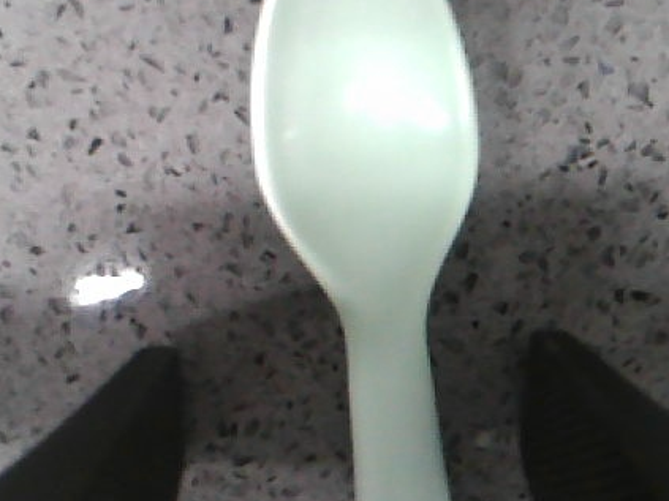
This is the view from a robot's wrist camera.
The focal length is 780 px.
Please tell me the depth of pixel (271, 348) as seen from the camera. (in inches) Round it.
5 inches
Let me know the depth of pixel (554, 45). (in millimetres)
117 millimetres
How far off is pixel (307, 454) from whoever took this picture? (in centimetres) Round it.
13 centimetres
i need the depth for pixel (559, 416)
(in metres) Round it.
0.10 metres
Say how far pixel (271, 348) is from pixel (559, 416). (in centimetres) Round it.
5 centimetres
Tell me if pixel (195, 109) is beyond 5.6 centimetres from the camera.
yes
